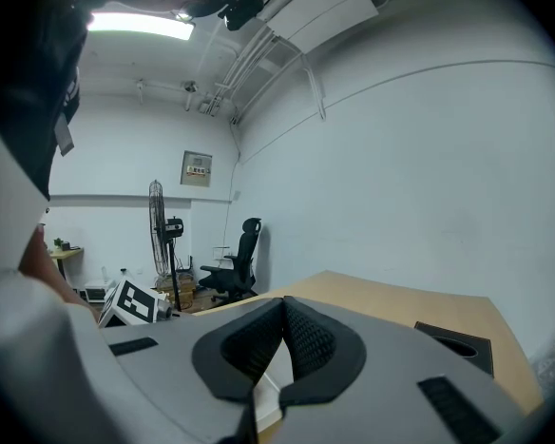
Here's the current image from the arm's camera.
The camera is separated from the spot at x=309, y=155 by 1.20m.
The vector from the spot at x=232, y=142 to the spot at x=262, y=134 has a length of 0.84m.
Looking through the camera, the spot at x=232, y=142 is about 2.34m away.
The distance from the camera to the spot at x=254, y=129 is 2.01m.
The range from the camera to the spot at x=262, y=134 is 1.81m.
